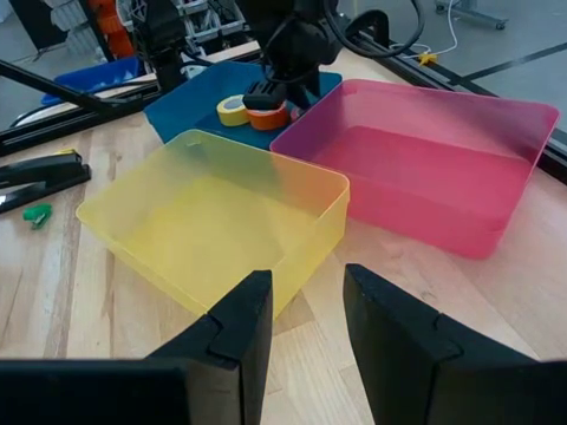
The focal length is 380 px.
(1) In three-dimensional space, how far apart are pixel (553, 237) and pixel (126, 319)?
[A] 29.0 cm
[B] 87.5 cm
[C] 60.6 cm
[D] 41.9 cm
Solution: D
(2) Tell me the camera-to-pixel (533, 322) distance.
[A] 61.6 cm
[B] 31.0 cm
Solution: B
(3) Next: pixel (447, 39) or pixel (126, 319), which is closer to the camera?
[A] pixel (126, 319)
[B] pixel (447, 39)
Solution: A
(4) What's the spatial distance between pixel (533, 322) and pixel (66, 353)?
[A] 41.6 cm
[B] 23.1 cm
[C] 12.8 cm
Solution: A
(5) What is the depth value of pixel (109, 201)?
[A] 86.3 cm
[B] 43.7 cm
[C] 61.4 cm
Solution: B
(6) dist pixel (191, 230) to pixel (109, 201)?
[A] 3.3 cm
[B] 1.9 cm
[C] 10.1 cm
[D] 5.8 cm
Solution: C
